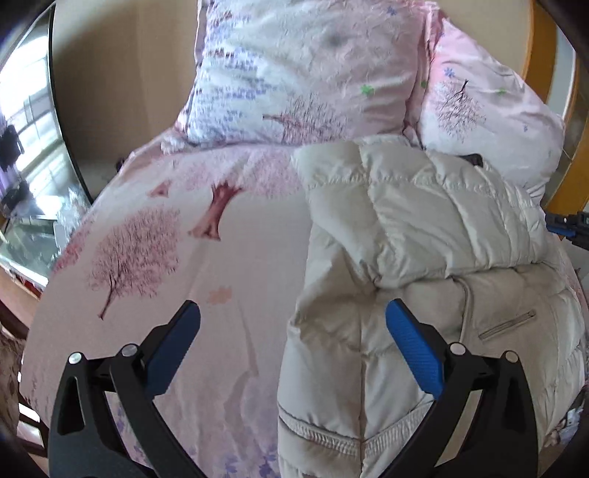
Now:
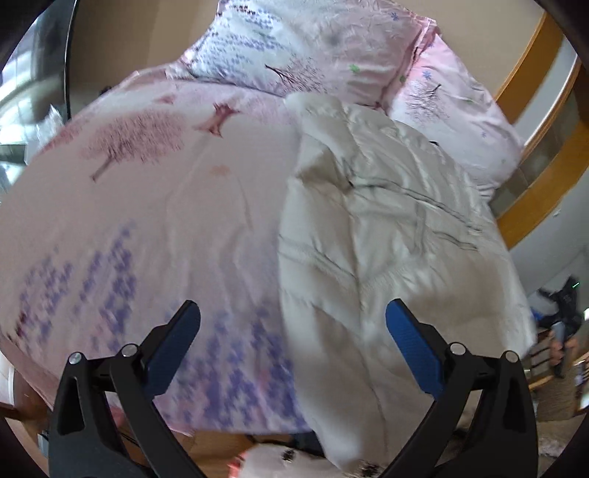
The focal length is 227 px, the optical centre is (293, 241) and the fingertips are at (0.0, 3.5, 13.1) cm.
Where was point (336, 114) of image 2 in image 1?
[351, 175]
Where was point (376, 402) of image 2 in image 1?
out of view
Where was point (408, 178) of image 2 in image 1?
[452, 253]
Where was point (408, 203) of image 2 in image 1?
[452, 299]
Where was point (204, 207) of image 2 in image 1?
[206, 353]
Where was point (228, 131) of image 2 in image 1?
[229, 223]
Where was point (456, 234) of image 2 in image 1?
[510, 311]
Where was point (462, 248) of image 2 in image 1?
[516, 326]
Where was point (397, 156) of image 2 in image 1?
[435, 223]
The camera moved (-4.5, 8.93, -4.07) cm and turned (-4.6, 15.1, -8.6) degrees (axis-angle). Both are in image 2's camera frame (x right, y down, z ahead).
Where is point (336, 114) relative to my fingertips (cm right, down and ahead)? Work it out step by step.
Same point in image 1: (351, 175)
Lens distortion: too large to triangulate
Depth ≈ 26.0 cm
Right of the camera ≈ 5.6 cm
Down from the camera ≈ -16.6 cm
Offset = (right, down, depth) - fingertips = (5.6, -16.6, 26.0) - (0.0, 3.5, 13.1) = (5.6, -20.1, 12.9) cm
Would the fingertips close on that exact spot? no
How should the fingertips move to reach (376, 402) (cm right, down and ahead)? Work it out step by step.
Same point in image 1: out of view, so can't triangulate
Depth ≈ 9.7 cm
Right of the camera ≈ 4.7 cm
Down from the camera ≈ 9.1 cm
Offset = (right, down, depth) - fingertips = (4.7, 9.1, 9.7) - (0.0, 3.5, 13.1) = (4.7, 5.6, -3.4) cm
Would the fingertips close on that exact spot? no
